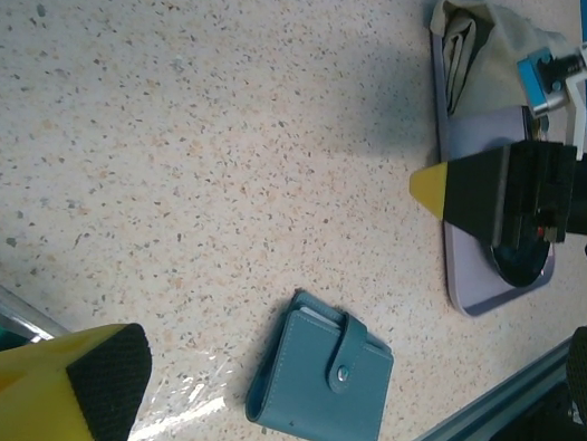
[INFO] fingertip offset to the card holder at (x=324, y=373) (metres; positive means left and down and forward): 0.02, 0.16, 0.13
